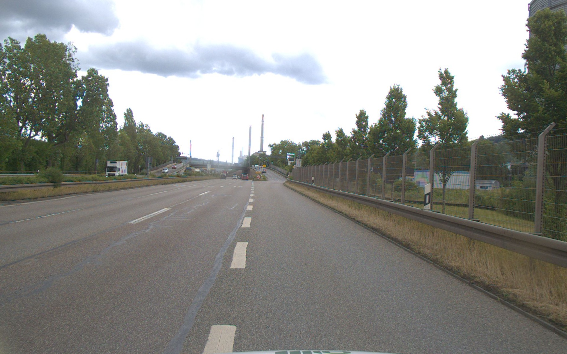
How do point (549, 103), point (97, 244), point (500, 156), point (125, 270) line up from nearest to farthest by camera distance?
point (125, 270) → point (500, 156) → point (97, 244) → point (549, 103)

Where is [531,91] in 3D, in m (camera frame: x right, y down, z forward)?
(6.61, -2.15, 12.97)

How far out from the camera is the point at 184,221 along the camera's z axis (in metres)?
15.0

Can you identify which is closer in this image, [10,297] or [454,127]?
[10,297]

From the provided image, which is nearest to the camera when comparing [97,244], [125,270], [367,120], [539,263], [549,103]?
[539,263]

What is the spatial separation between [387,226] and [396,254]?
329 centimetres

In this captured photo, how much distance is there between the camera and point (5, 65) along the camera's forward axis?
7153cm

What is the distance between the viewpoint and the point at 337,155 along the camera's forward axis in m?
43.7

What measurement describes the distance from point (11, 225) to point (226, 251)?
25.6ft

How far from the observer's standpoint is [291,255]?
916 centimetres

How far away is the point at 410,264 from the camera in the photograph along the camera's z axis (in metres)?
8.20

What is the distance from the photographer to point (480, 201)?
10.1m

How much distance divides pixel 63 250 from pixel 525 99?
449 inches

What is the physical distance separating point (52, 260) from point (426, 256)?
6601 mm

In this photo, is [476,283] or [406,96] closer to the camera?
[476,283]

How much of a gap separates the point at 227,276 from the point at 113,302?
1937 mm

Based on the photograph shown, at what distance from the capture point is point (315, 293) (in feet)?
20.7

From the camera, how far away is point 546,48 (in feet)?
39.9

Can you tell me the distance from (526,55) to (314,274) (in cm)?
935

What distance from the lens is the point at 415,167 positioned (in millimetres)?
14368

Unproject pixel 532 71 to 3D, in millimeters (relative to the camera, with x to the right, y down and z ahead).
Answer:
(6481, -2599, 12666)

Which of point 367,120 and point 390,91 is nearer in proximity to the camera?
point 390,91

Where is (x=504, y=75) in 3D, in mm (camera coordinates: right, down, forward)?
(5881, -2567, 12976)
